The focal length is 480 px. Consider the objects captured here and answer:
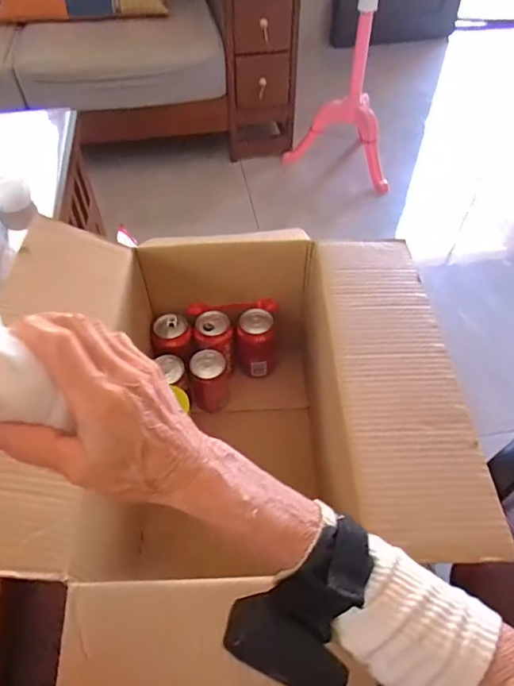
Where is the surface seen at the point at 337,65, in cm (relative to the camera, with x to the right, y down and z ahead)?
(26.2, -90.4, 155.8)

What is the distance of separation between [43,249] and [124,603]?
0.428 metres

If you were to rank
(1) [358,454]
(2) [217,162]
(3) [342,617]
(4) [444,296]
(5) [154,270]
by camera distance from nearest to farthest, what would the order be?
(3) [342,617]
(1) [358,454]
(5) [154,270]
(4) [444,296]
(2) [217,162]

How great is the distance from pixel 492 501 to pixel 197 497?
31.1 centimetres

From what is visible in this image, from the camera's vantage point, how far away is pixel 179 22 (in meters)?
1.719

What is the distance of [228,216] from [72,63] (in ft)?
2.558

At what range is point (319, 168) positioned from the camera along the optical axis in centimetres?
174.2

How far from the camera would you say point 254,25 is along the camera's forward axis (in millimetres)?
1480

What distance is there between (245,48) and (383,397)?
142.5 cm

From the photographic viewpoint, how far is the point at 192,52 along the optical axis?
1760 mm

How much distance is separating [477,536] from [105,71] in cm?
195.9

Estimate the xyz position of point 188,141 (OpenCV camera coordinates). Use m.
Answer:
(-0.271, -0.794, 1.888)

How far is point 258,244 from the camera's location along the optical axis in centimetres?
73.9

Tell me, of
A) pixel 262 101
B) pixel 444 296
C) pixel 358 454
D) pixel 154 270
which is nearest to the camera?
pixel 358 454

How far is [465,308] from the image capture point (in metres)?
1.312

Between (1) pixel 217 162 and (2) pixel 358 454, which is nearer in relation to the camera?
(2) pixel 358 454

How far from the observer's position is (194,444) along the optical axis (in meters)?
0.288

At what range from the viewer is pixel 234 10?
1443 mm

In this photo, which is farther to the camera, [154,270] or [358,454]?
[154,270]

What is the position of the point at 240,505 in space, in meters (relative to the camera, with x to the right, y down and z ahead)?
(-0.009, 0.094, 0.276)

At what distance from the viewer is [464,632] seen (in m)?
0.266

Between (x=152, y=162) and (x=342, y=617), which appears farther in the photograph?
(x=152, y=162)

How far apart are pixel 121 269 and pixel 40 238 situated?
0.107 meters
